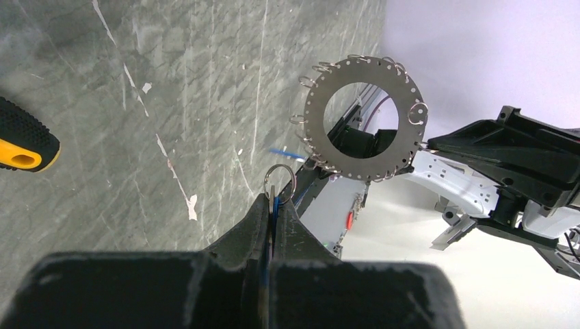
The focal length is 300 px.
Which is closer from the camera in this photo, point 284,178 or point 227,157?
point 227,157

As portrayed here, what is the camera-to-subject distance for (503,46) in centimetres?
61.1

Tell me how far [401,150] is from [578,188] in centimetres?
15.5

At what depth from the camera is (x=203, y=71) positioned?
257 mm

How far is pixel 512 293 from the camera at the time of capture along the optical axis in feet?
3.869

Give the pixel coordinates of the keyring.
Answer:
(292, 120)

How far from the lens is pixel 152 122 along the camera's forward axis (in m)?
0.229

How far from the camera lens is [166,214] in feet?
0.900

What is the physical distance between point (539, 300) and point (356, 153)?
1.124 meters

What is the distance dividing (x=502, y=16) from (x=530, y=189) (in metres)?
0.481

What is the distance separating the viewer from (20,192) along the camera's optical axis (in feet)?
0.553

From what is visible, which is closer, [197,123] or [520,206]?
[197,123]

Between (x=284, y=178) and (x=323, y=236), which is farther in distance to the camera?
(x=323, y=236)

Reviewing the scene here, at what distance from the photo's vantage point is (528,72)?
616 millimetres

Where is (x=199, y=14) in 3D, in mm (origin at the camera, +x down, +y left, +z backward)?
(-120, 72, -233)

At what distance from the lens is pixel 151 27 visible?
0.203 m

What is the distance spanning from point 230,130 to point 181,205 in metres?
0.091

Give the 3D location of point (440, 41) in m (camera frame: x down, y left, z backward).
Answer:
(-0.285, -0.347, -0.669)
